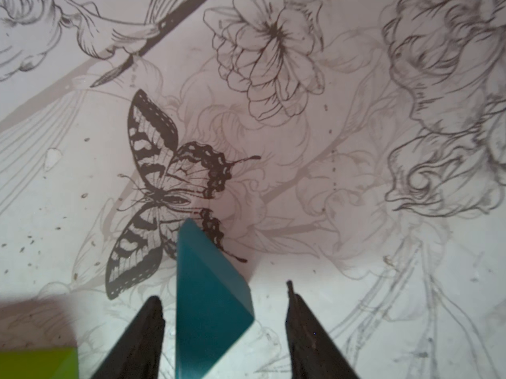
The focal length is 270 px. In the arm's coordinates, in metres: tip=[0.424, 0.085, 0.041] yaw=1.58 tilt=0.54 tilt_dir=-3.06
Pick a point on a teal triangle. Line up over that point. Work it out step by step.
Teal triangle: pixel (215, 311)
Going straight down, the gripper lands at: (226, 311)
Error right in the picture ≈ -0.003 m
Error up in the picture ≈ 0.001 m
Picture right, in the arm's axes = (cos(yaw), sin(yaw)) = (cos(1.58), sin(1.58)) = (-0.009, 1.000)
Picture up, in the arm's axes = (-sin(yaw), cos(yaw)) = (-1.000, -0.009)
Move = error right * picture right + error up * picture up = -0.003 * (-0.009, 1.000) + 0.001 * (-1.000, -0.009) = (-0.001, -0.003) m
Goal = tip + move = (0.424, 0.085) + (-0.001, -0.003) = (0.423, 0.082) m
Length of the move = sqrt((-0.001)^2 + (-0.003)^2) = 0.003 m
Lined up before moving (within 0.02 m)? 0.003 < 0.02, so yes
